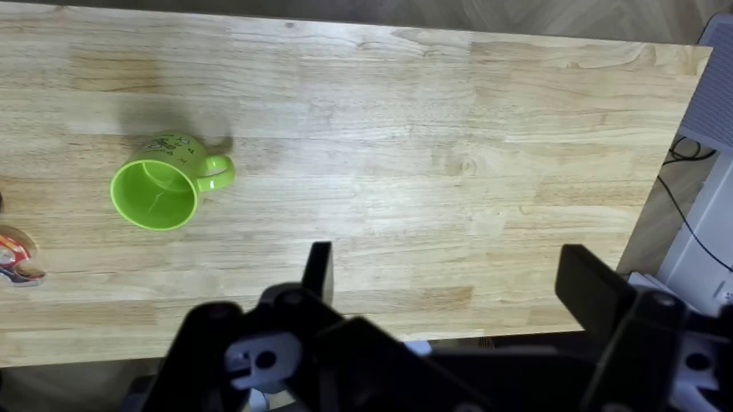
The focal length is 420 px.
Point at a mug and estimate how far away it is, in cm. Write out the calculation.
Location: (141, 179)
Edges: (126, 218), (204, 148)
Span in the image = √((204 − 126)² + (218 − 148)²) = 105 px
Real span ≈ 11.6 cm
Distance from the camera = focal length × real span ÷ span in the image = 420 × 11.6 ÷ 105 = 46.4 cm
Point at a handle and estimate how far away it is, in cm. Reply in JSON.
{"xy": [212, 182], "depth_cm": 47.0}
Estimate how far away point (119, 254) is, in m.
0.583
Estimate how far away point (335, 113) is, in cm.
53.0
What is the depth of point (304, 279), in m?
0.128
